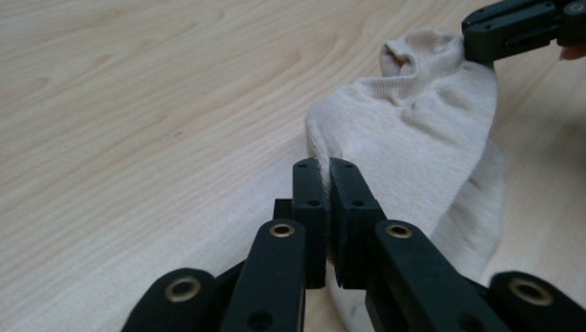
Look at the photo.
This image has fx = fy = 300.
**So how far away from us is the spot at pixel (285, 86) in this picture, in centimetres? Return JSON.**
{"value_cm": 24.8}

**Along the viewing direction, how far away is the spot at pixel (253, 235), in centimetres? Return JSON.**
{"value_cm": 17.1}

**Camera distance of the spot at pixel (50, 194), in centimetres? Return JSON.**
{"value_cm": 17.7}

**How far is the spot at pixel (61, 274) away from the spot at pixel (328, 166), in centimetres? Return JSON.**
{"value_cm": 14.8}

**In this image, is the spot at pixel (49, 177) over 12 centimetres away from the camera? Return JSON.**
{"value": true}

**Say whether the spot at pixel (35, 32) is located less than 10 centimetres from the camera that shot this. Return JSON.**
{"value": false}

